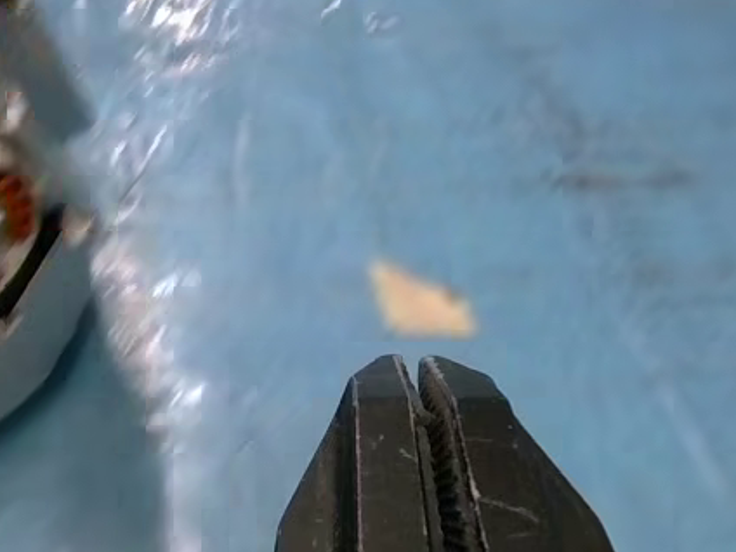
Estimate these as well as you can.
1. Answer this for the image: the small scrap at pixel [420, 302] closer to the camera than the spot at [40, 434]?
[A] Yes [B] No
B
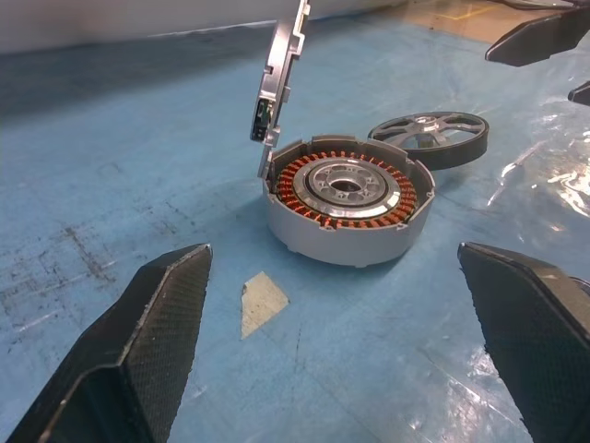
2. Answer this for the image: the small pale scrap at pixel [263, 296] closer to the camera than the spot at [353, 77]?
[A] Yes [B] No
A
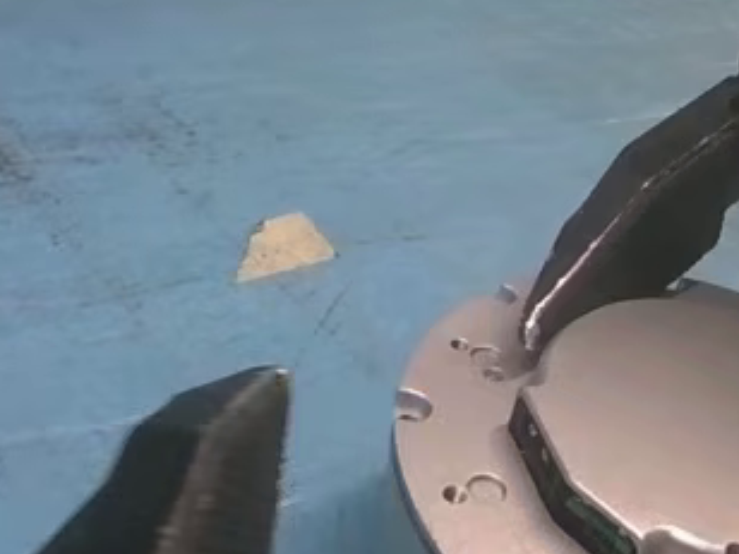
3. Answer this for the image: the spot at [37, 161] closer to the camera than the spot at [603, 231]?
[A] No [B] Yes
A
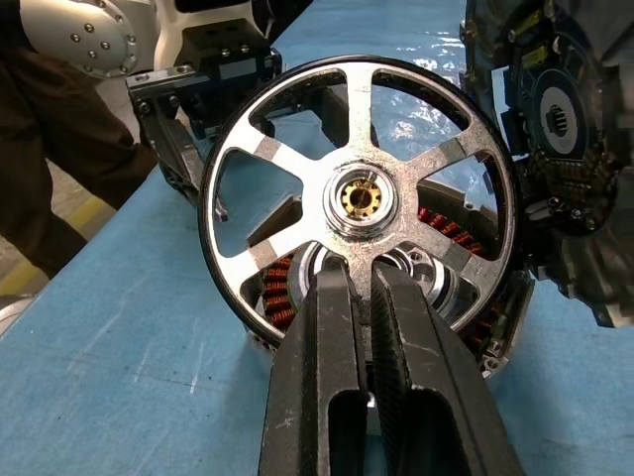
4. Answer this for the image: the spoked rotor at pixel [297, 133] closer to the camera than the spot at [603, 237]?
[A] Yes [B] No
B
